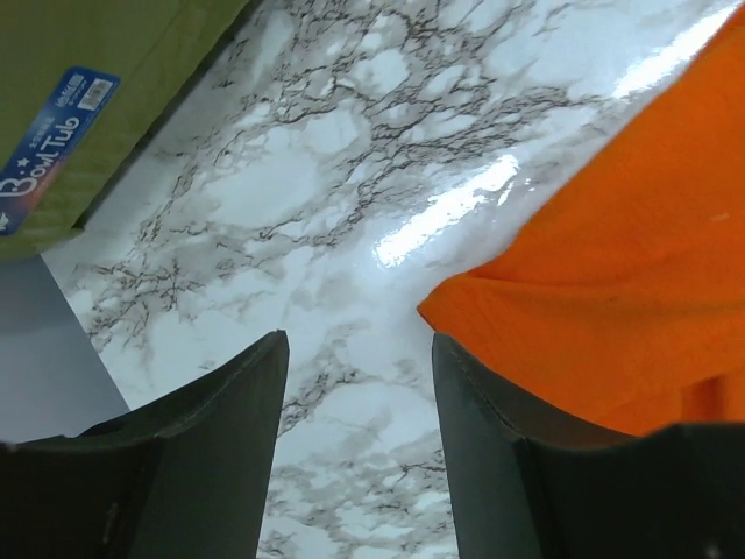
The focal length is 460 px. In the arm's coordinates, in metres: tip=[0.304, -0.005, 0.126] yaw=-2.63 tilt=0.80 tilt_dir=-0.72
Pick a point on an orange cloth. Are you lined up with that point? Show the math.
Orange cloth: at (609, 311)
Spot straight below the gripper: (424, 297)
Error right in the picture ≈ 0.088 m
Error up in the picture ≈ -0.001 m
Picture right, in the arm's axes = (cos(yaw), sin(yaw)) = (cos(-2.63), sin(-2.63)) = (-0.872, -0.490)
Picture up, in the arm's axes = (-sin(yaw), cos(yaw)) = (0.490, -0.872)
Move = error right × picture right + error up × picture up = 0.088 × (-0.872, -0.490) + (-0.001) × (0.490, -0.872) = (-0.077, -0.042) m
New position = tip + move = (0.304, -0.005) + (-0.077, -0.042) = (0.227, -0.047) m
Length of the move = √((-0.077)² + (-0.042)²) = 0.088 m
Lined up (within 0.02 m)? 0.088 ≥ 0.02, so no
